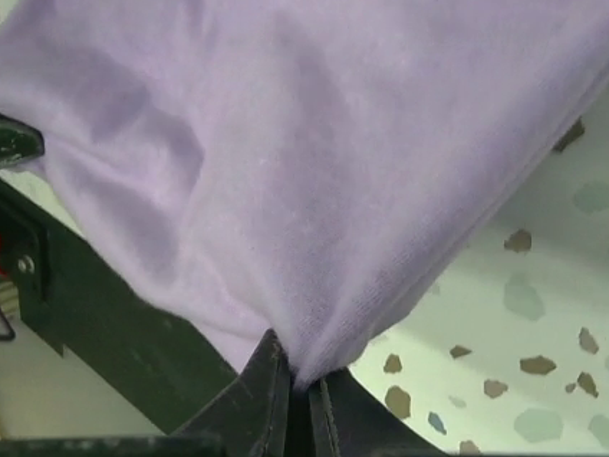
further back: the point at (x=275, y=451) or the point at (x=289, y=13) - the point at (x=289, y=13)
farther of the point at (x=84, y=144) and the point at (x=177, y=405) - the point at (x=177, y=405)
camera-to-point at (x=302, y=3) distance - 221 millimeters
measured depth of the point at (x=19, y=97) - 260 millimeters
